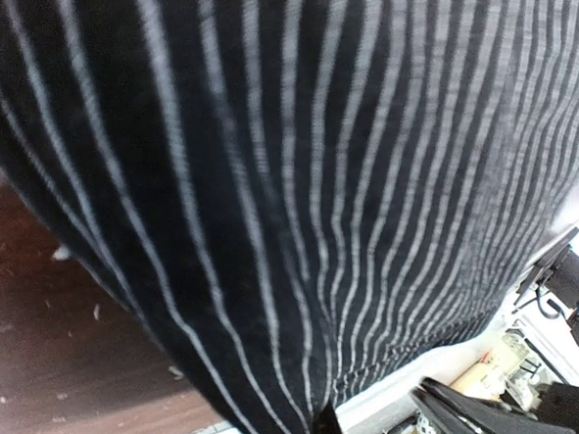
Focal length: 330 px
### The spot at (412,418) vs the spot at (254,40): is the first one nearer the camera? Reply YES or NO.
NO

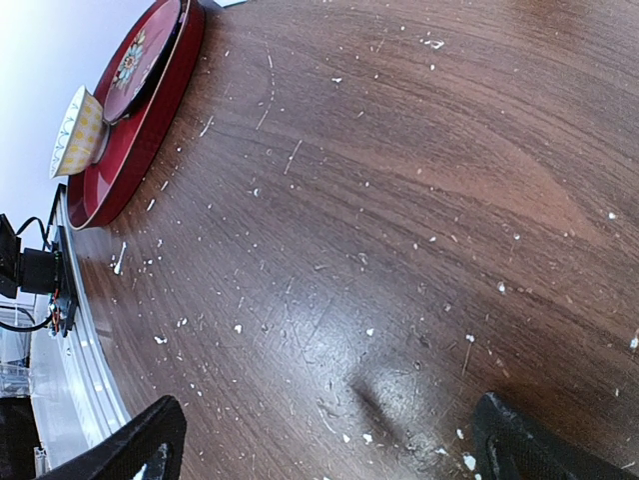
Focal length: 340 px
### The spot at (167,112) vs the spot at (430,341): is the first one nearer the camera? Reply YES or NO.
NO

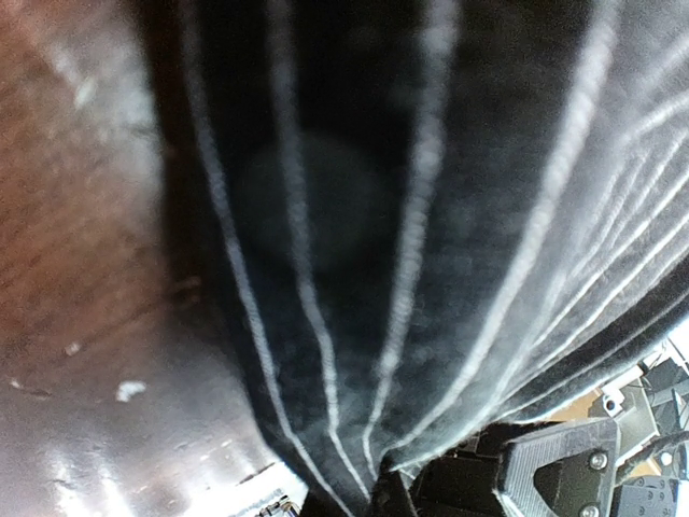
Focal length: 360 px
### The spot at (183,438) vs the spot at (241,452): is the first one nearer the camera? Reply YES or NO.
YES

